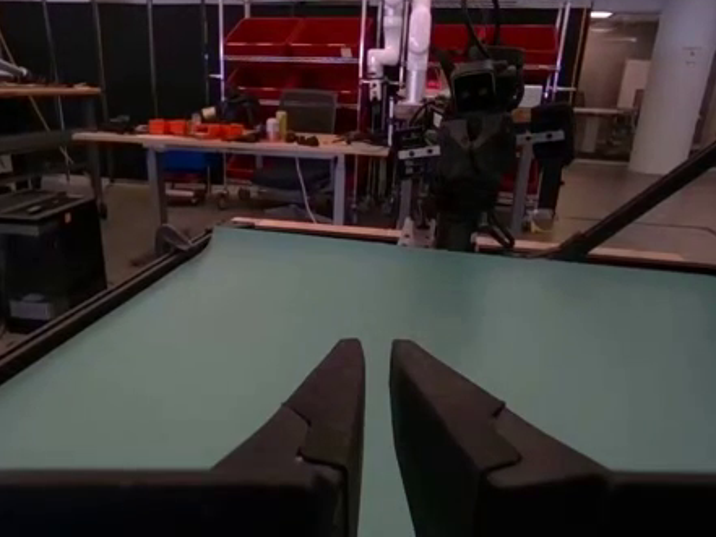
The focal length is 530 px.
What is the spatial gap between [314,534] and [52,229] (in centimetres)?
250.2

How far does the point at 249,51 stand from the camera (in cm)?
407.7

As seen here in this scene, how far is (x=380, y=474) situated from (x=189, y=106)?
4.457 metres

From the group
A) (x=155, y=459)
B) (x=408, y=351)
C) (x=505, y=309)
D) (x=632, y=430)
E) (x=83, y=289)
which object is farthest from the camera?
(x=83, y=289)

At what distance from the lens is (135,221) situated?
3.847 metres

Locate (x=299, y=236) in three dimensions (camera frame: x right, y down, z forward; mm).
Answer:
(-94, -51, 832)

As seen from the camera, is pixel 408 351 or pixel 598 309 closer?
pixel 408 351

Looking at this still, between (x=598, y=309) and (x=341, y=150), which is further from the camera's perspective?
(x=341, y=150)

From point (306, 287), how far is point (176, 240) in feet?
0.748

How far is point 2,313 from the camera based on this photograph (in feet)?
7.645

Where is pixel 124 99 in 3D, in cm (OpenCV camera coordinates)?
(-195.6, -141.0, 430.4)

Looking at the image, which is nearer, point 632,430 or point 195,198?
point 632,430

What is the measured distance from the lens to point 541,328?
1.819 feet

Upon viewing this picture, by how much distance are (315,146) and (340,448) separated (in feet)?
9.481

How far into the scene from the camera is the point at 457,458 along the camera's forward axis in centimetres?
6.8

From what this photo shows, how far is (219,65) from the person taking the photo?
4146 mm

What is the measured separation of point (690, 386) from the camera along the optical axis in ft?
1.511

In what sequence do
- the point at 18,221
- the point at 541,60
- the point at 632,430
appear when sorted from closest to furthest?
the point at 632,430 → the point at 18,221 → the point at 541,60

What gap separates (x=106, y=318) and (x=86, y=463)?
23.4 centimetres

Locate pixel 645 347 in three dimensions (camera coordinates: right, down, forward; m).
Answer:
(0.282, 0.078, 0.525)

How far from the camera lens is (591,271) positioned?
73.1 cm

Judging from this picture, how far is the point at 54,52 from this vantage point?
13.819 ft

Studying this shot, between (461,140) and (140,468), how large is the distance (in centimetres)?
39.9
